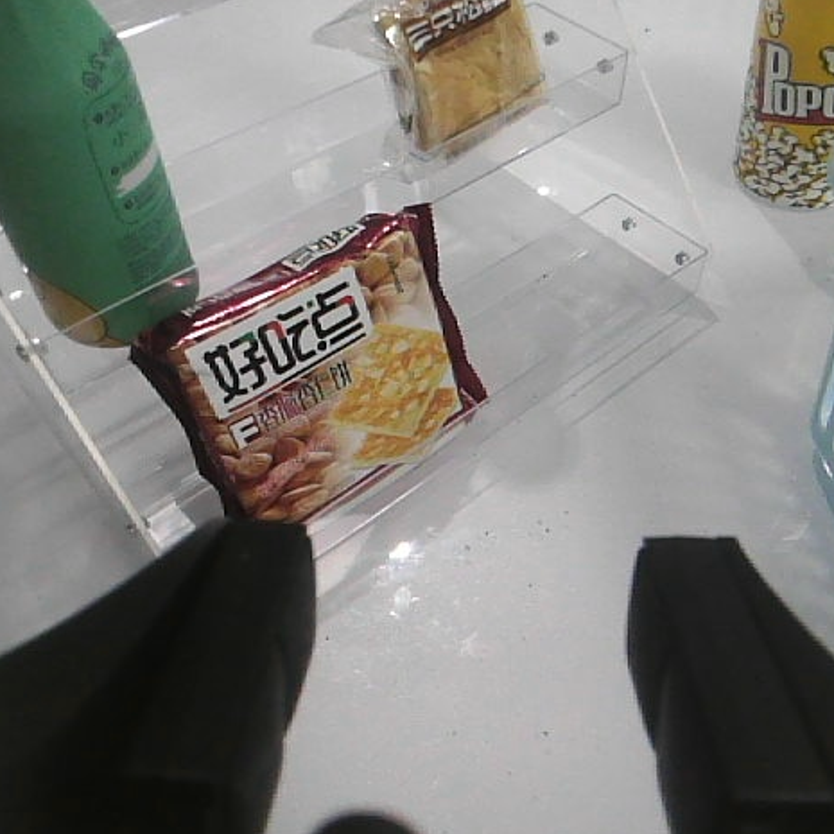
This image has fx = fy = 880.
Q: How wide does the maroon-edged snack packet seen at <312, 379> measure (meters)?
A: 0.13 meters.
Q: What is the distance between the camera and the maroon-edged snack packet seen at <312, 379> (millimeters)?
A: 381 millimeters.
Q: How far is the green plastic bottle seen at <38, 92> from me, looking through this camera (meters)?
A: 0.29 meters.
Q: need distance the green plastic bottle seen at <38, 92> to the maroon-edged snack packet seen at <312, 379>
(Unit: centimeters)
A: 15 centimeters.
